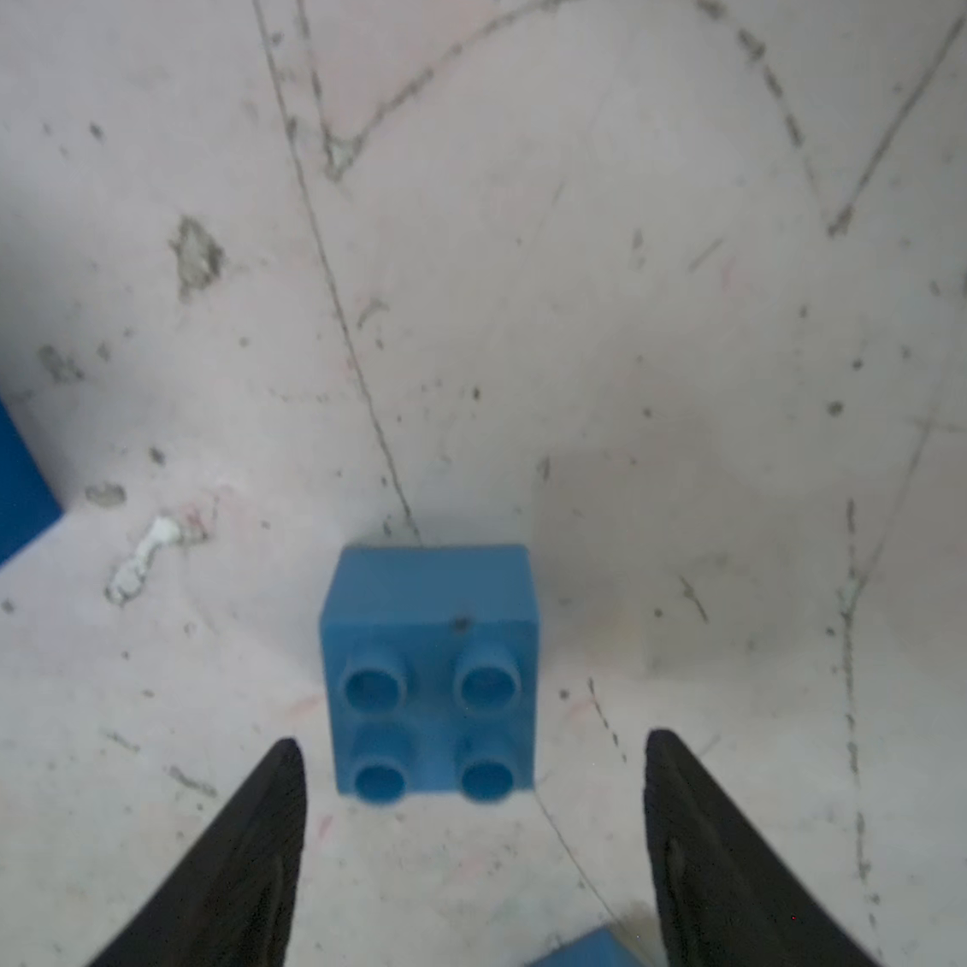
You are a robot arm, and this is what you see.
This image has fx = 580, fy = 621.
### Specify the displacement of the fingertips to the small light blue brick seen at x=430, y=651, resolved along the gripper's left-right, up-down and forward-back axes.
left 0.6 centimeters, up 2.6 centimeters and back 0.1 centimeters

